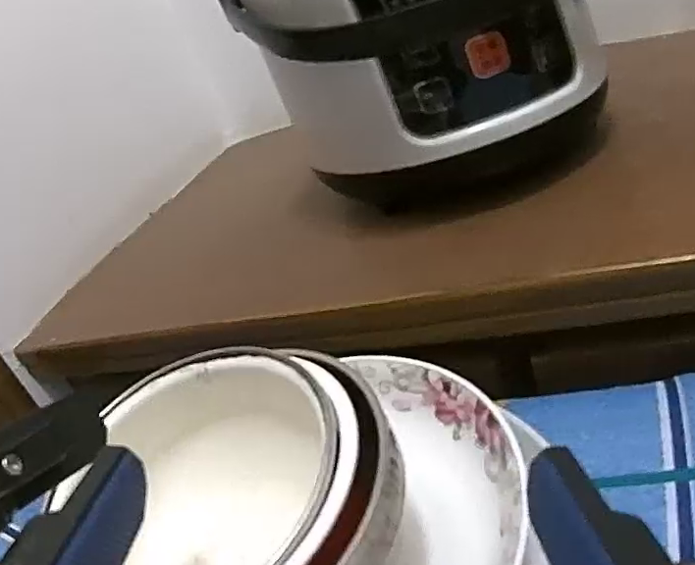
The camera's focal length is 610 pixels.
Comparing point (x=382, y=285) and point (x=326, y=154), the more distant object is point (x=326, y=154).
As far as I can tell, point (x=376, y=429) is 16.0 centimetres from the camera.
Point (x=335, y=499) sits 14.1 centimetres from the camera.
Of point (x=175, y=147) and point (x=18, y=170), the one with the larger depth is point (x=175, y=147).
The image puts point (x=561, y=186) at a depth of 31.8 centimetres.
